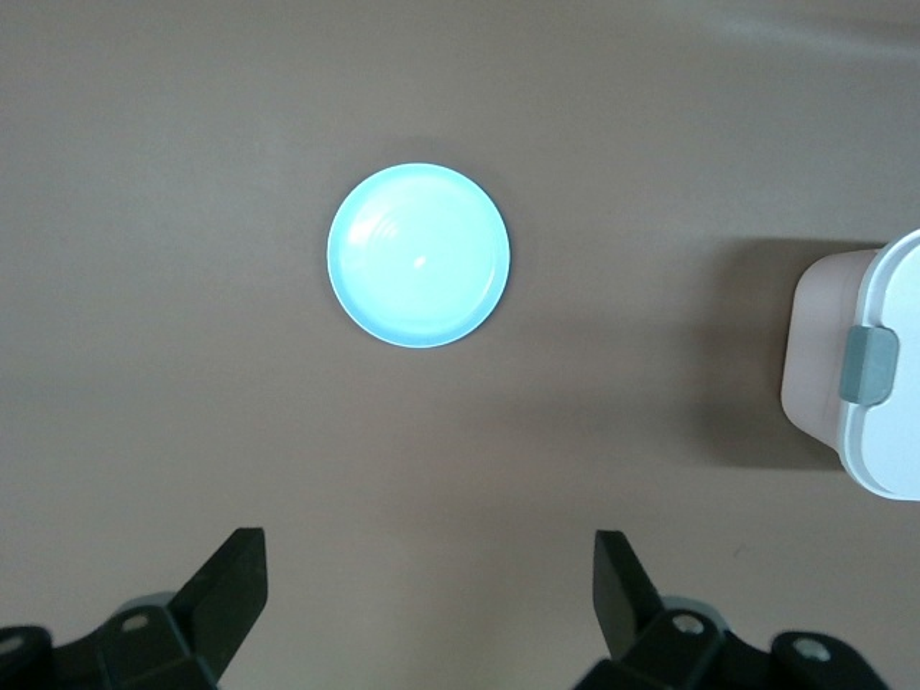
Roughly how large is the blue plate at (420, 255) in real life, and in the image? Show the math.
Actual size: about 18.6 cm
Edge pixels: (419, 164), (419, 347)
Apparent size = 347 - 164 = 183 px
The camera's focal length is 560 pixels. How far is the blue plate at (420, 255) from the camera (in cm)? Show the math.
Distance = focal length * actual size / apparent size = 560 * 18.6 / 183 = 56.9 cm
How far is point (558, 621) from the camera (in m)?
0.660
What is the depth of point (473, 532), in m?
0.639
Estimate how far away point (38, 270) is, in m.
0.580
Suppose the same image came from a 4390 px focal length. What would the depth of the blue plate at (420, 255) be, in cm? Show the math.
Distance = focal length * actual size / apparent size = 4390 * 18.6 / 183 = 446.2 cm
